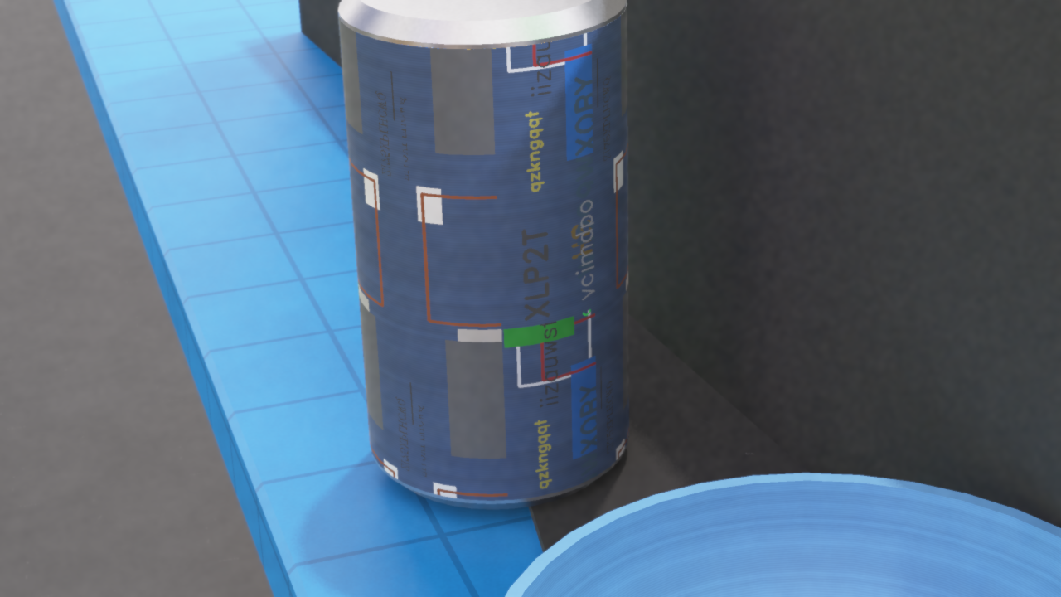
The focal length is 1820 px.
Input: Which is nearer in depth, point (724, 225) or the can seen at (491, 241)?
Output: can seen at (491, 241)
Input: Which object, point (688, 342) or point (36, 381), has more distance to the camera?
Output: point (36, 381)
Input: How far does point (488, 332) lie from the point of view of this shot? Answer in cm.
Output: 41.7
